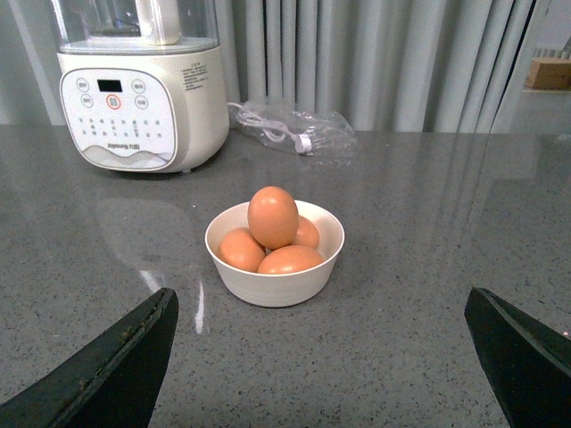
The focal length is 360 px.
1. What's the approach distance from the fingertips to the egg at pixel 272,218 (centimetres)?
16.7 centimetres
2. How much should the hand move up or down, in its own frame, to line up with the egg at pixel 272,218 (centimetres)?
7.1 centimetres down
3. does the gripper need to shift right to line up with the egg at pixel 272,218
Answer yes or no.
no
